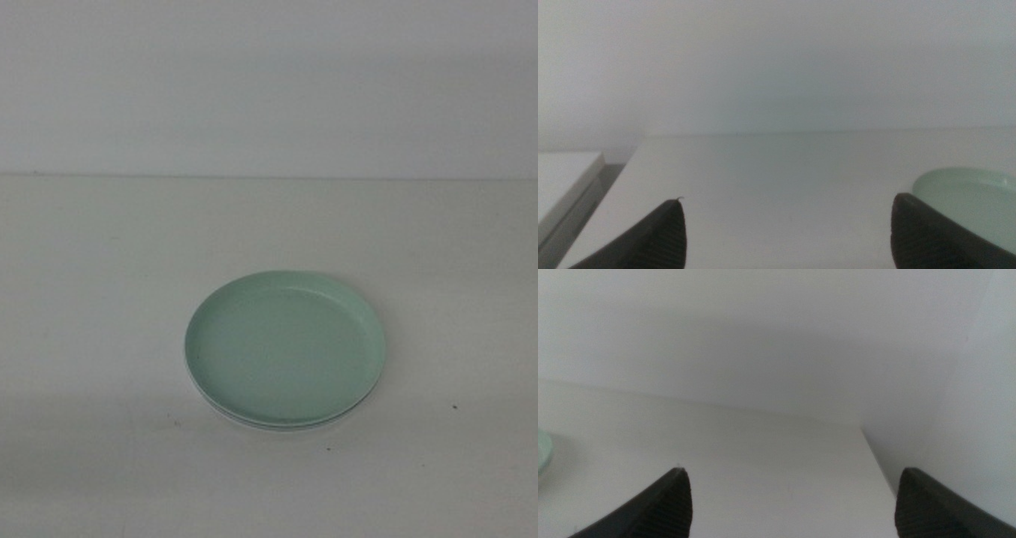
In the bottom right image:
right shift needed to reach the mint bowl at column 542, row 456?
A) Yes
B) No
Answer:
B
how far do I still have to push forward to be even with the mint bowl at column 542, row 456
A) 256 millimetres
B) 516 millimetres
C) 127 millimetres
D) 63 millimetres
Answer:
A
